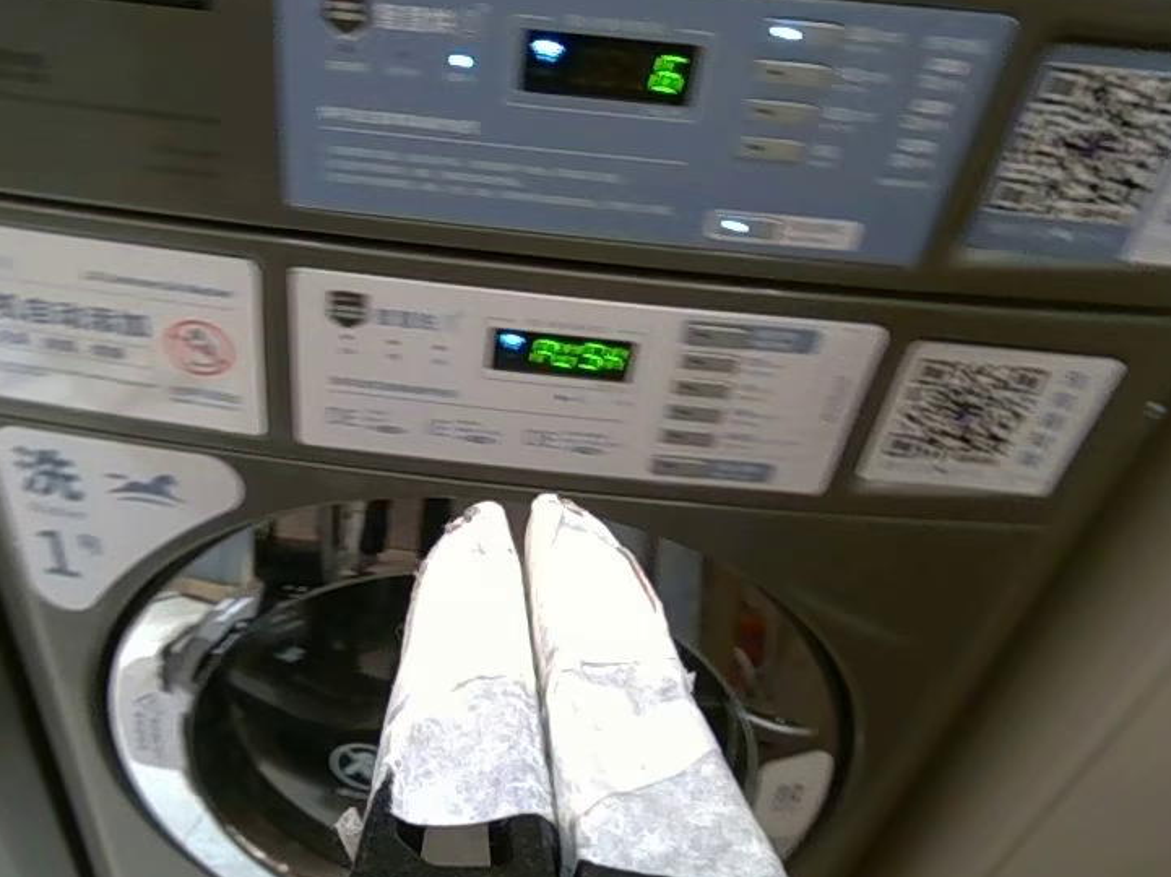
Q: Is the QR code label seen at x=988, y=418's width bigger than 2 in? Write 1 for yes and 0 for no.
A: 1
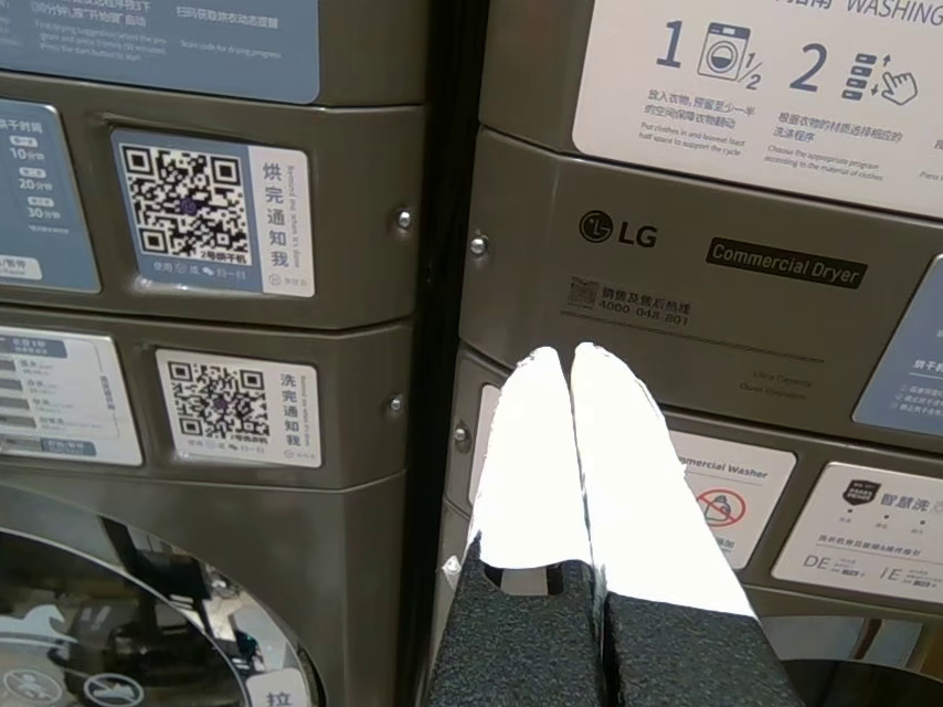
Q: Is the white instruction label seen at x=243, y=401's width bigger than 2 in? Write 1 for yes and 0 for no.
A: 1
